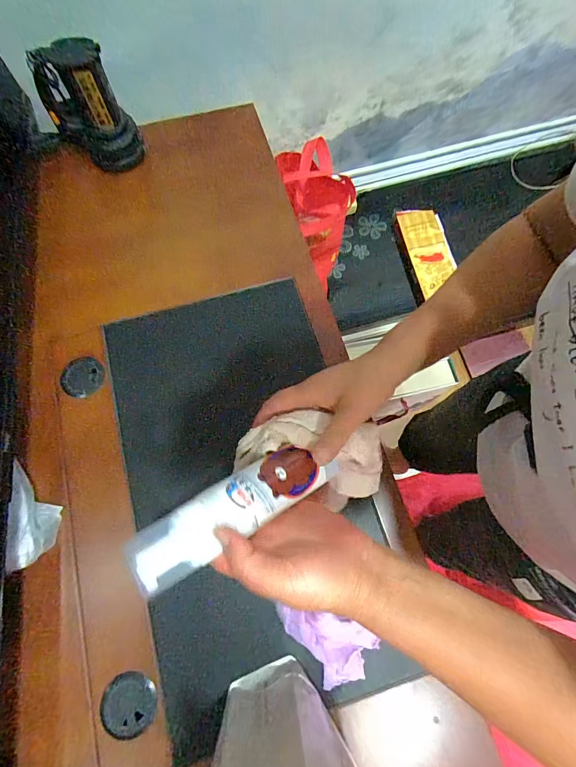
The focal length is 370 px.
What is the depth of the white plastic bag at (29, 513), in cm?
47.8
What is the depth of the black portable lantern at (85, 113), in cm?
59.9
